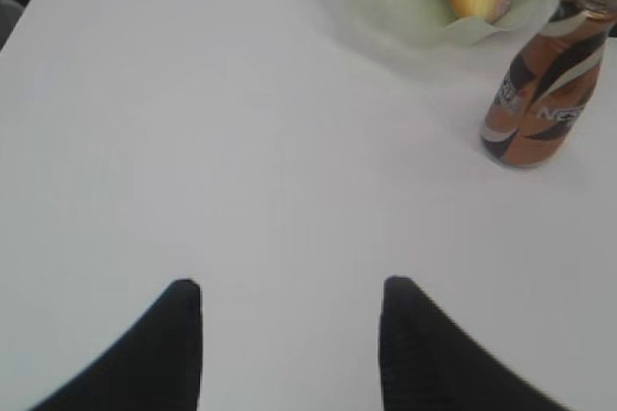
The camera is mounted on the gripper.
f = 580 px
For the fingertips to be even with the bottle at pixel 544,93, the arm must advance 28.4 cm.
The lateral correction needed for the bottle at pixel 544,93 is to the right.
